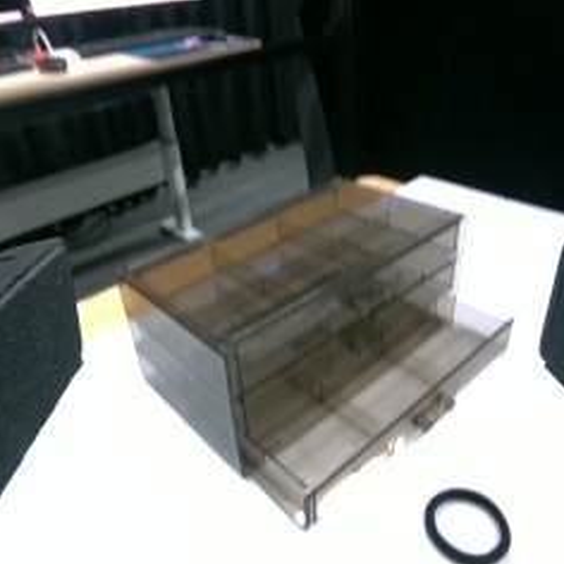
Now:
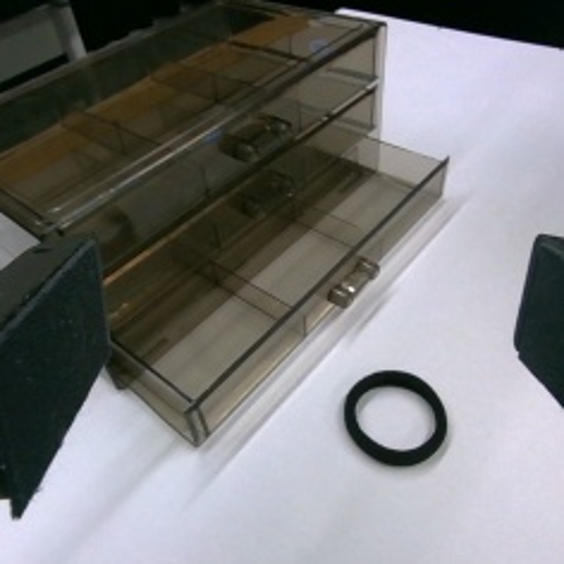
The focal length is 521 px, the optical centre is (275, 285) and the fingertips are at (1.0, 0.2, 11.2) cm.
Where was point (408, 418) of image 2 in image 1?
[478, 528]
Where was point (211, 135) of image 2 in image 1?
[336, 290]
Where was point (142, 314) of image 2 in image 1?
[266, 420]
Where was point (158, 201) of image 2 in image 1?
[295, 336]
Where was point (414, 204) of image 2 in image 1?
[484, 353]
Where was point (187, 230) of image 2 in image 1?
[310, 359]
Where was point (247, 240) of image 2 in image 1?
[348, 369]
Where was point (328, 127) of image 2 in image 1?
[419, 288]
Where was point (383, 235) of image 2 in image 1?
[459, 376]
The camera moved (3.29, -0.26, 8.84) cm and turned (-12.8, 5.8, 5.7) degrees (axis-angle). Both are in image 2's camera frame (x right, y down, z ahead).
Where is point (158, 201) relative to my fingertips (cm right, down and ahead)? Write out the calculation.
Match in image 1: (295, 336)
Lens distortion: small
Without the rotation = (295, 336) rotated by (12.8, -5.8, -5.7) degrees = (241, 220)
Disparity in x = 241 - 158 = 83 px
Pixels from centre = 241 - 275 = -34 px
Depth = (focal length · move right - pixels from centre · move ahead) / disparity = (521 · 3.29 - (-34) · 8.84) / 83 = (1714.09 - (-300.56)) / 83 = 2014.65 / 83 = 24.3 cm
Right of the camera = (x - centre x) · depth / focal length = (158 - 275) · 24.3 / 521 = -5.5 cm
Down from the camera = (y - centre y) · depth / focal length = (201 - 285) · 24.3 / 521 = -3.9 cm
Offset = (right, down, depth) - fingertips = (-5.5, -3.9, 24.3) - (1.0, 0.2, 11.2) = (-6.5, -4.1, 13.1) cm
Would closing now pinch that exact spot? no
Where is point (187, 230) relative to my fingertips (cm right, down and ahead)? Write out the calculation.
Match in image 1: (310, 359)
Lens distortion: small
Without the rotation = (310, 359) rotated by (12.8, -5.8, -5.7) degrees = (258, 241)
Disparity in x = 258 - 187 = 71 px
Pixels from centre = 258 - 275 = -17 px
Depth = (focal length · move right - pixels from centre · move ahead) / disparity = (521 · 3.29 - (-17) · 8.84) / 71 = (1714.09 - (-150.28)) / 71 = 1864.37 / 71 = 26.3 cm
Right of the camera = (x - centre x) · depth / focal length = (187 - 275) · 26.3 / 521 = -4.4 cm
Down from the camera = (y - centre y) · depth / focal length = (230 - 285) · 26.3 / 521 = -2.8 cm
Offset = (right, down, depth) - fingertips = (-4.4, -2.8, 26.3) - (1.0, 0.2, 11.2) = (-5.4, -3.0, 15.1) cm
Would closing now pinch that exact spot? no
